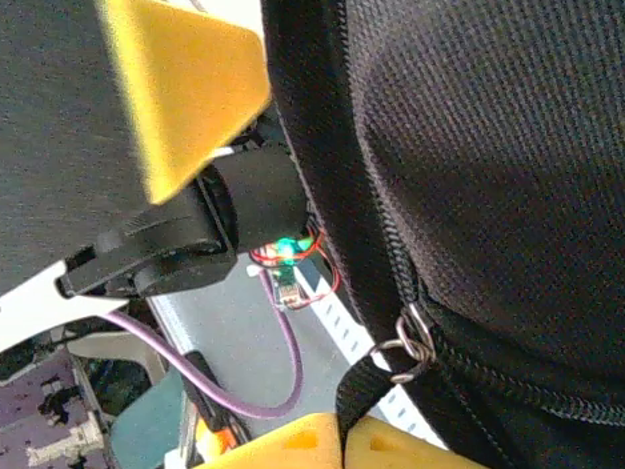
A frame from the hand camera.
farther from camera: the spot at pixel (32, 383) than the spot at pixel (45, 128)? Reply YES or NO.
YES
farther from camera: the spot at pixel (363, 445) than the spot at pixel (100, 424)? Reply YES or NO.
NO
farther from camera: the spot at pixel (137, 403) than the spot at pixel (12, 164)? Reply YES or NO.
YES
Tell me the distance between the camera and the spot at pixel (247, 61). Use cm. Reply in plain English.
Maybe 10.6cm.
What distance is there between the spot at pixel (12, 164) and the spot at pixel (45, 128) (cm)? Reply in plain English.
The distance is about 0.8cm.
